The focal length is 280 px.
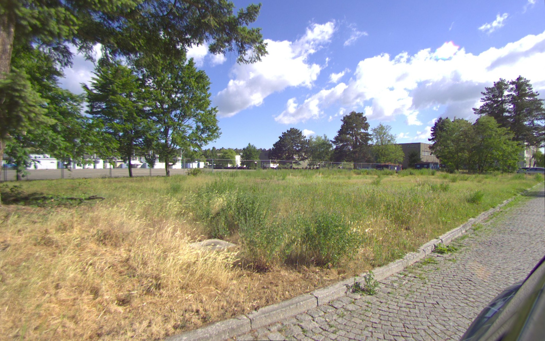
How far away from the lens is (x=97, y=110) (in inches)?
942

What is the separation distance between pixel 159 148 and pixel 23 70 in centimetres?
2043

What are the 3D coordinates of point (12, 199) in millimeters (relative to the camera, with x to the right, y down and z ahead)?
(-7835, 941, 8628)

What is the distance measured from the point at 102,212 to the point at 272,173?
26.3m

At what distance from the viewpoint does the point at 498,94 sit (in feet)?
208

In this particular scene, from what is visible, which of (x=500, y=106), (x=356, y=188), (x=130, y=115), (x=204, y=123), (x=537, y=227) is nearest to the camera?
(x=537, y=227)

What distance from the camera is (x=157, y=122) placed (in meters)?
27.1

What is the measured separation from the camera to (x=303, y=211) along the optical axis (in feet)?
25.4

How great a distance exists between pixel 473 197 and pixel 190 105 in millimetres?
20190

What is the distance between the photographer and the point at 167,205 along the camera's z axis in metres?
7.01

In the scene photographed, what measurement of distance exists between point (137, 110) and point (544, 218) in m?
26.0

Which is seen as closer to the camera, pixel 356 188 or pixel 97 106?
pixel 356 188

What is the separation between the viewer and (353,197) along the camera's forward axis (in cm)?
926

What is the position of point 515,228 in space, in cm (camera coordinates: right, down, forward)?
(611, 146, 699)

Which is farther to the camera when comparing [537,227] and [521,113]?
[521,113]

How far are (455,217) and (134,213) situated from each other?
833cm

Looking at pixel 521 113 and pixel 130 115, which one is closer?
pixel 130 115

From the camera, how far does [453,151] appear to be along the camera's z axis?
49.8m

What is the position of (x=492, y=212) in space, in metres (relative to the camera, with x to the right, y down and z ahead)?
(7.54, 1.47, 9.50)

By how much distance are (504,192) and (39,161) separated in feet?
62.2

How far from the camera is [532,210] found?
32.0 ft

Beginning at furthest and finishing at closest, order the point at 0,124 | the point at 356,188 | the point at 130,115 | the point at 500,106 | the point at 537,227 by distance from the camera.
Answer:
1. the point at 500,106
2. the point at 130,115
3. the point at 356,188
4. the point at 537,227
5. the point at 0,124

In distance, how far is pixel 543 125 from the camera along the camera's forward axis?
60.2 meters
